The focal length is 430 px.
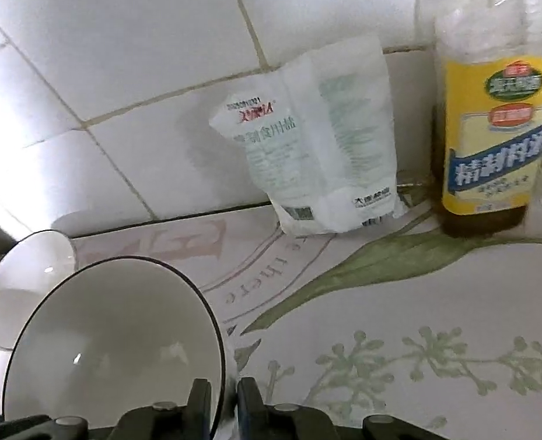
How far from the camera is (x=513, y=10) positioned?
0.173 meters

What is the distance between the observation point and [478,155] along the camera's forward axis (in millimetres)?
238

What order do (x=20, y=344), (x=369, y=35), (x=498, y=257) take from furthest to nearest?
1. (x=498, y=257)
2. (x=369, y=35)
3. (x=20, y=344)

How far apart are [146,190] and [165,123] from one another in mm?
82

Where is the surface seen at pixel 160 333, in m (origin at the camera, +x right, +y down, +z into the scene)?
(-0.046, 0.047, 0.174)

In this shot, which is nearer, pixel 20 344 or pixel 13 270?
pixel 20 344

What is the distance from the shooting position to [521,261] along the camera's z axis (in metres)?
0.282

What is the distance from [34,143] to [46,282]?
127 mm

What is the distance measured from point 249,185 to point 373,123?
0.130 metres

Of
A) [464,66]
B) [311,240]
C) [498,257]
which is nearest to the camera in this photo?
[464,66]

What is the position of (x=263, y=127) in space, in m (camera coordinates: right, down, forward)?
(-0.004, -0.058, 0.267)

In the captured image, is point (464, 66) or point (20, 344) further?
point (464, 66)

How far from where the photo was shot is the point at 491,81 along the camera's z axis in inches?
7.73

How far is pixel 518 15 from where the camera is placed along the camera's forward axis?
0.570 ft

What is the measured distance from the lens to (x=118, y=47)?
25.0cm

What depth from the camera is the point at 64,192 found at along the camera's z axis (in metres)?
0.365

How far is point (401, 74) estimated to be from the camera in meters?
0.265

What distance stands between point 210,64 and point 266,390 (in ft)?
0.718

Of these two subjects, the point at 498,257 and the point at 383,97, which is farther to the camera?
the point at 498,257

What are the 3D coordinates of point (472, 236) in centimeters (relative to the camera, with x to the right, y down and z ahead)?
(15.1, 0.7, 30.1)

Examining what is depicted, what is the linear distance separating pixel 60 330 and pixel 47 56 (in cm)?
18.6

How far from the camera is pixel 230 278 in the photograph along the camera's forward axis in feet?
1.110

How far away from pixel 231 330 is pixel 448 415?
0.166 metres
